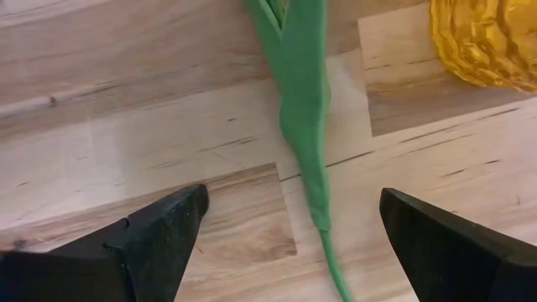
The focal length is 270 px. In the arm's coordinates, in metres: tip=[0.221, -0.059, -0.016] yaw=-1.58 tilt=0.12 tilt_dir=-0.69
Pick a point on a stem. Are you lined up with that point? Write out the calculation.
Stem: pixel (316, 191)
Where the gripper would land: (295, 200)
Offset right in the image ≈ 0.006 m
Offset up in the image ≈ 0.009 m
Image right, in the arm's axes = (cos(yaw), sin(yaw)) = (cos(-1.58), sin(-1.58)) = (-0.009, -1.000)
Image up, in the arm's axes = (-sin(yaw), cos(yaw)) = (1.000, -0.009)
Move = offset right × image right + offset up × image up = 0.006 × (-0.009, -1.000) + 0.009 × (1.000, -0.009) = (0.009, -0.006) m
Goal = tip + move = (0.221, -0.059) + (0.009, -0.006) = (0.230, -0.065) m
Length of the move = √(0.009² + (-0.006)²) = 0.011 m
Lined up (within 0.02 m)? 0.011 < 0.02, so yes
